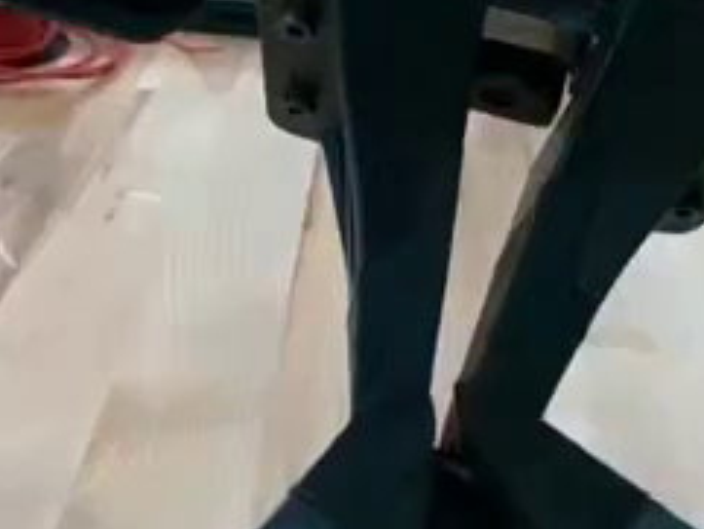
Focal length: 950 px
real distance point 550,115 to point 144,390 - 17.0 cm
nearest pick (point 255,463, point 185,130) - point 255,463
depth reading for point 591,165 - 12.6 cm
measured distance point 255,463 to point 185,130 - 21.3 cm
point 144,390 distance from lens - 28.3 cm
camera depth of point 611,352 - 31.5 cm
